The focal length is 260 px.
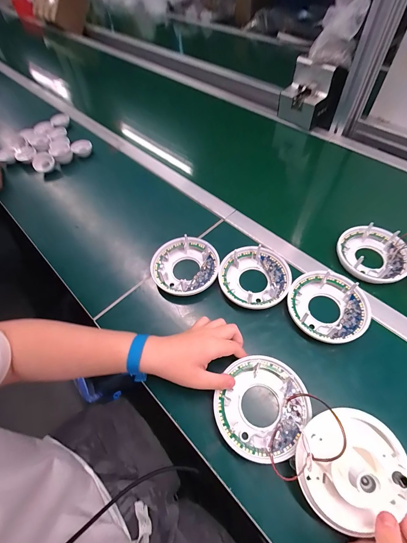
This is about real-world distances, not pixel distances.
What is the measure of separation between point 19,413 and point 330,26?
1053 mm

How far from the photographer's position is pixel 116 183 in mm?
703

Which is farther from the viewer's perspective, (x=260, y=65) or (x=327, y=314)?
(x=260, y=65)

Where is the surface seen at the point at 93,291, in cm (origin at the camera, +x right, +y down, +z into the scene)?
(-33.4, 6.2, 79.3)

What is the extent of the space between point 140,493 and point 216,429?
178 mm

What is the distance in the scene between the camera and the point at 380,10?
53.3 cm

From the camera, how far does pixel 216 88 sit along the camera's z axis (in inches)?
40.44

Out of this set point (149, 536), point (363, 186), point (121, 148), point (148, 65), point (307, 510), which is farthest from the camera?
point (148, 65)

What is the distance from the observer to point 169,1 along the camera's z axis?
122.5 centimetres

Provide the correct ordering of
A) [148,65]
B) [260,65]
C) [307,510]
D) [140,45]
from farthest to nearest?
[260,65] > [140,45] > [148,65] > [307,510]

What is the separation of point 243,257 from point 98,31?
1.260 meters

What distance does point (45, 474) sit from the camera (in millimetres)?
323

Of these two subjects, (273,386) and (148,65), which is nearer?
(273,386)

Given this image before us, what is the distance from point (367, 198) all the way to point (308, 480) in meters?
0.865

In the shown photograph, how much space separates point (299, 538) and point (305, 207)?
93.8cm

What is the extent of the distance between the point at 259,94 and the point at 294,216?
511 mm

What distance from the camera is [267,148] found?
1160 millimetres

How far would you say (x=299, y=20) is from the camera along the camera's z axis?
1.066 m

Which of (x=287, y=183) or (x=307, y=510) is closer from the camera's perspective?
(x=307, y=510)

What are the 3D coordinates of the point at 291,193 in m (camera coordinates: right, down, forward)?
(0.344, -0.304, 1.010)

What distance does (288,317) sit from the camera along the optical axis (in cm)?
45.0

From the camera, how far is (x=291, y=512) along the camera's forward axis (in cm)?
31.4

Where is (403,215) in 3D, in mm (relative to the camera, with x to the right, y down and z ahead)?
(645, -180, 829)
